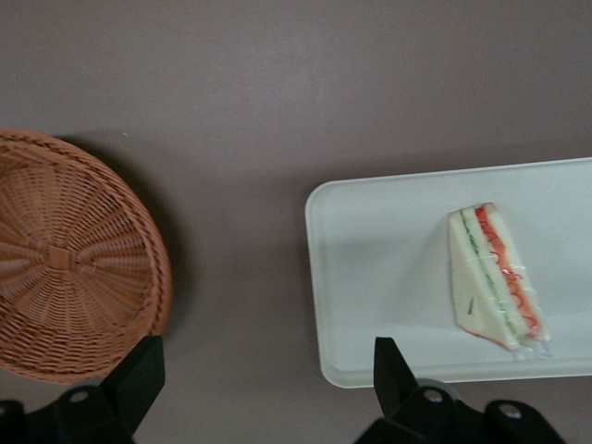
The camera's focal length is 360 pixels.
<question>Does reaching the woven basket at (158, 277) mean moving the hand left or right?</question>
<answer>left</answer>
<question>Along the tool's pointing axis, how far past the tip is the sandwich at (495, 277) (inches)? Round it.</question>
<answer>7</answer>
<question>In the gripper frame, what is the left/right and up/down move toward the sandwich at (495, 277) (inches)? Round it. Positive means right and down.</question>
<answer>8, 1</answer>
